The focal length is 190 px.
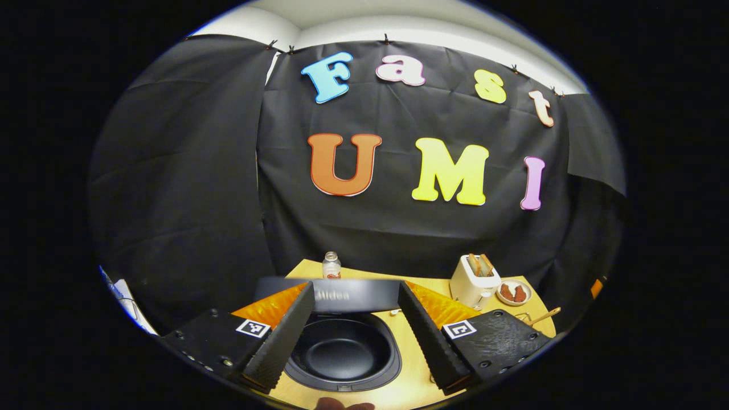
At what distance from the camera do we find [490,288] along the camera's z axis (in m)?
0.388

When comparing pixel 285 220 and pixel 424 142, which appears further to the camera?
pixel 285 220

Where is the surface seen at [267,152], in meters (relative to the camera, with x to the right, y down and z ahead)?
(-0.462, -0.302, 0.756)

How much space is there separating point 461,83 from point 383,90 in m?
0.394

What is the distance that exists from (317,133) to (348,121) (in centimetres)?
15.2

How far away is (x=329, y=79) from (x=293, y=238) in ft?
3.063

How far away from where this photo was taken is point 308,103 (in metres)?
0.719

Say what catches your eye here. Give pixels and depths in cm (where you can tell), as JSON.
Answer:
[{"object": "spoon", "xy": [547, 315]}, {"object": "bottle", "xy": [331, 266], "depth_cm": 52.1}]

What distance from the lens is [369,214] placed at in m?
0.764

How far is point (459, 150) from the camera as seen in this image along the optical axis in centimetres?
66.4

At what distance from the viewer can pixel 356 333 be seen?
30.7 centimetres

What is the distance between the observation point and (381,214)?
2.486 ft

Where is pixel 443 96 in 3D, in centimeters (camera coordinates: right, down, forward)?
(36.1, -56.7, 61.1)

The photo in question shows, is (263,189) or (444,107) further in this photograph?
(263,189)

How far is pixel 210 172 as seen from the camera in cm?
53.2

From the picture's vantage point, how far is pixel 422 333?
0.255 ft

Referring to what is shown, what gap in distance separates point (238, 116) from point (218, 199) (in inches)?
17.05

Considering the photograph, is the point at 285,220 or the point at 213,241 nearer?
the point at 213,241
